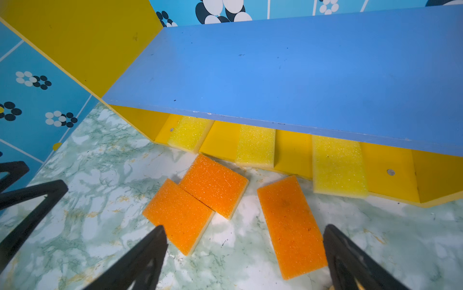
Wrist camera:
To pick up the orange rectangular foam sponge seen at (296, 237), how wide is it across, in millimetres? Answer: 66
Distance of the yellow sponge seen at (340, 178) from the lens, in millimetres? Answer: 241
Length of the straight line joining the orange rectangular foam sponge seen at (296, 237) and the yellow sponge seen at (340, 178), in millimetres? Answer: 102
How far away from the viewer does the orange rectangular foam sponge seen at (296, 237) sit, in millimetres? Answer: 224
